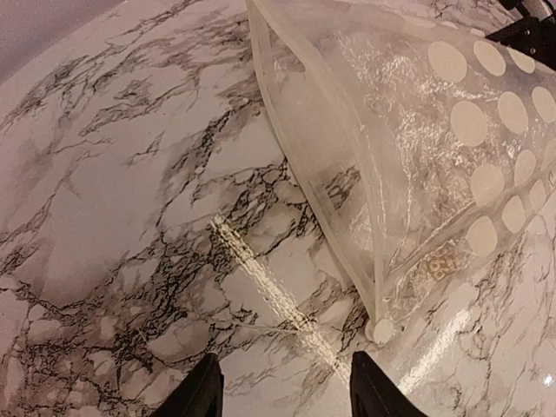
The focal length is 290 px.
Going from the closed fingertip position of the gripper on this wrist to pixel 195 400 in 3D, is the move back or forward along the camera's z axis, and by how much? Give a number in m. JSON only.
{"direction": "back", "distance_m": 0.026}

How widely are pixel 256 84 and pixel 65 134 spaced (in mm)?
162

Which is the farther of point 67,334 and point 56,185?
point 56,185

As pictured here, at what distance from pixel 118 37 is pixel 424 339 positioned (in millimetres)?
369

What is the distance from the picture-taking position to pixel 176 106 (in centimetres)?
20.2

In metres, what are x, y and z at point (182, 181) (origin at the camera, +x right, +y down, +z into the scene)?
(-0.067, -0.022, 0.184)

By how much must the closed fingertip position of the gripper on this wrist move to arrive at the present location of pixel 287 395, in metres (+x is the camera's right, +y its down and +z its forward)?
(0.001, 0.054, 0.058)

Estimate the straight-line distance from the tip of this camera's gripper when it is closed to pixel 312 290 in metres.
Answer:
0.081

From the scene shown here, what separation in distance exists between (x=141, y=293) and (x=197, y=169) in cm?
8.7

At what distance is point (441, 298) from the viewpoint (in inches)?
7.00

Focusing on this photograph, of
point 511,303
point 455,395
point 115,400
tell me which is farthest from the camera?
point 511,303

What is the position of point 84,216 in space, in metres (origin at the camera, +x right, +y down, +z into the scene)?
(-0.136, 0.002, 0.169)

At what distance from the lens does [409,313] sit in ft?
0.567

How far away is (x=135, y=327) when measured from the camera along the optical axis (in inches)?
6.01

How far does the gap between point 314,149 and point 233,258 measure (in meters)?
0.093

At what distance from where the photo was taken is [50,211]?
167mm

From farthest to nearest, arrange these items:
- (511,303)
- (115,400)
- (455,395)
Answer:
1. (511,303)
2. (455,395)
3. (115,400)

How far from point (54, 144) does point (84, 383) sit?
7.10 inches

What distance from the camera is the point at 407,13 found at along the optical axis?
28.3cm

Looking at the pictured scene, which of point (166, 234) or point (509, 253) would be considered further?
point (509, 253)

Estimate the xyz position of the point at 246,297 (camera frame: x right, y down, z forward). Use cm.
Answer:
(-2.2, 4.9, 16.7)

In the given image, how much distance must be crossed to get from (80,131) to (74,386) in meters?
0.187

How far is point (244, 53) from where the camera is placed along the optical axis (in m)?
0.225

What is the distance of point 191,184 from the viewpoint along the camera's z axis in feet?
0.604

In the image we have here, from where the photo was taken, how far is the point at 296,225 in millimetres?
183

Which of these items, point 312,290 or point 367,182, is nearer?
point 312,290

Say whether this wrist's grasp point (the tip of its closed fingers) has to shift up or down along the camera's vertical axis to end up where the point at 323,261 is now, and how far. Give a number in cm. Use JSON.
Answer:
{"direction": "up", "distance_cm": 2.4}
